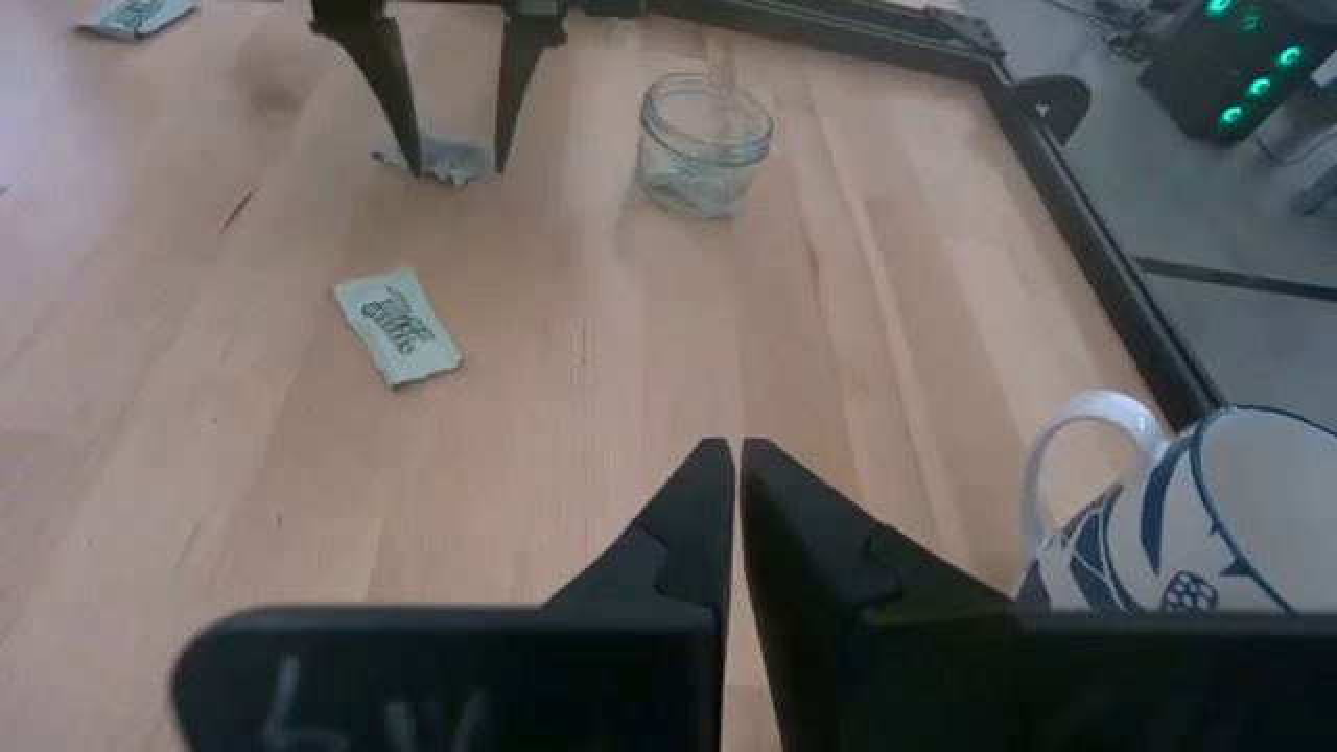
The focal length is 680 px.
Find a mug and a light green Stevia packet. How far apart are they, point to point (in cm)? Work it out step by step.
Mug: pixel (1204, 535), depth: about 18.2 cm
Light green Stevia packet: pixel (383, 301), depth: about 29.6 cm
Gap across the image: about 28.1 cm
Depth gap = 29.6 - 18.2 = 11.4 cm
Straight-line distance = sqrt(gap across the image^2 + depth gap^2) = sqrt(28.1^2 + 11.4^2) = 30.3 cm
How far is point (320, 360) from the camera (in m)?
0.27
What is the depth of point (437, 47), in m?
0.43
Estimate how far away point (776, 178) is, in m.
0.42
